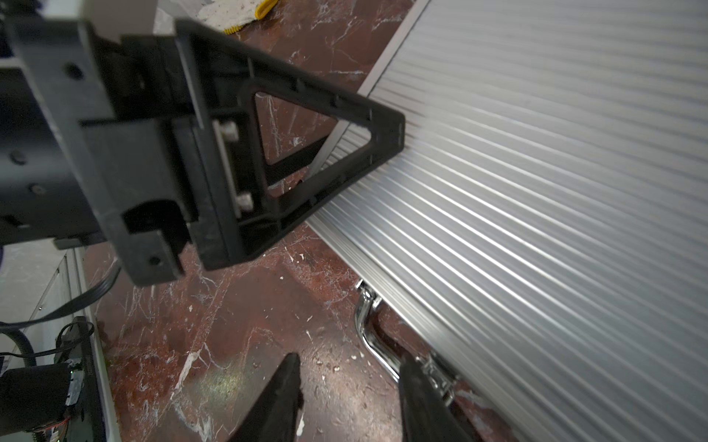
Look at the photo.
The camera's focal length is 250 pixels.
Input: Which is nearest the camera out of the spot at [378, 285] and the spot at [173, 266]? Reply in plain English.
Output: Going with the spot at [173, 266].
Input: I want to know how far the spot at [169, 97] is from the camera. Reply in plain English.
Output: I'd estimate 0.078 metres.
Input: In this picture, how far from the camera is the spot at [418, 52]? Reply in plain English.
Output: Estimated at 0.123 metres.
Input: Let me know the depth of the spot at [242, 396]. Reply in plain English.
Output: About 0.198 metres from the camera.
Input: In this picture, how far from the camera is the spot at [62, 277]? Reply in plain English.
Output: That's 0.486 metres.
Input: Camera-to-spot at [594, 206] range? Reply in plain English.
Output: Estimated at 0.076 metres.
